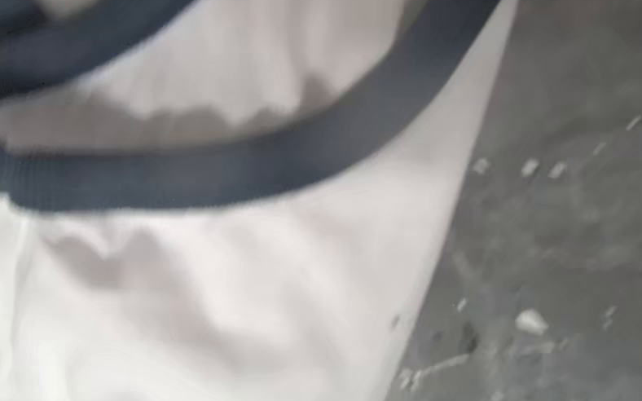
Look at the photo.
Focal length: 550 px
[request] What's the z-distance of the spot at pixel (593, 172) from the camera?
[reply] 6 inches
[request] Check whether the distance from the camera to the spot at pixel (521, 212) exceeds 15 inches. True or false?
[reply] false
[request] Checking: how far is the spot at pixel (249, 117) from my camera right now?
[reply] 6 inches
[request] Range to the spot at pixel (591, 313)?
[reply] 7 inches
